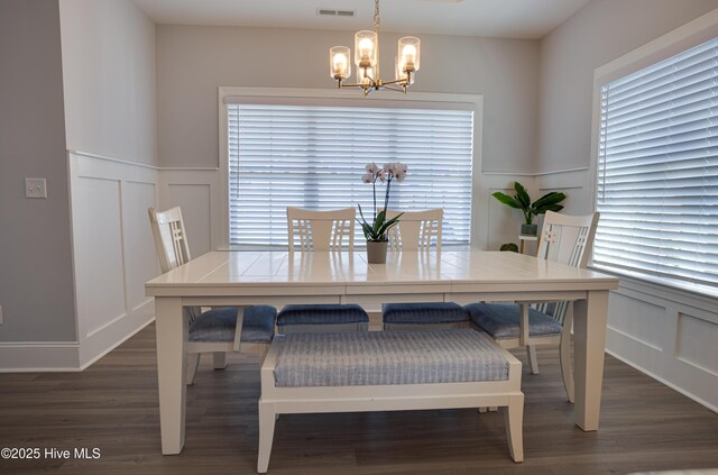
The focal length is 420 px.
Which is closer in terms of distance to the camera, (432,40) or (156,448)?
(156,448)

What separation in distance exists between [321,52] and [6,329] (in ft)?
10.8

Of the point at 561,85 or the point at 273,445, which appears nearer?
the point at 273,445

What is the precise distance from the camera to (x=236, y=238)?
4168mm

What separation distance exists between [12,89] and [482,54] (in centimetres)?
381

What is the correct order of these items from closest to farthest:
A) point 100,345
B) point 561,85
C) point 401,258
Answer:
point 401,258, point 100,345, point 561,85

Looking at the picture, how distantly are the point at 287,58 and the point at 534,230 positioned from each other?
9.26 ft

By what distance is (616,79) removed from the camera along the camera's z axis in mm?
3084

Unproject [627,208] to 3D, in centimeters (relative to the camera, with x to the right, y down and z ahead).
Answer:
(190, -21, 298)

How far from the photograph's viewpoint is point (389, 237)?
118 inches

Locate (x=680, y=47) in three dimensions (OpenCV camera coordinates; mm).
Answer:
(1919, -1132, 2518)

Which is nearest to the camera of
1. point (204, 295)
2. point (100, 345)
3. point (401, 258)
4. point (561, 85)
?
point (204, 295)

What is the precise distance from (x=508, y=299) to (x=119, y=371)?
2416 millimetres

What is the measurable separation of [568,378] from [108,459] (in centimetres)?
228

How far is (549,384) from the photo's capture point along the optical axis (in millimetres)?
2557

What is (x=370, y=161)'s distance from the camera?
423 cm

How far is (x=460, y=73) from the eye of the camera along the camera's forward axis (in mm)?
4172

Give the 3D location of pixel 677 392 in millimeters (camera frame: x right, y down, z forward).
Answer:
(1861, 906, 2467)

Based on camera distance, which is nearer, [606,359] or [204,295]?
[204,295]

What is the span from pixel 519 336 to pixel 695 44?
1.98 meters

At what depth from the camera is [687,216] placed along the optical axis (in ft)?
8.15

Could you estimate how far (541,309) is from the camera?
243 cm

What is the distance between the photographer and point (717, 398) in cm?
226
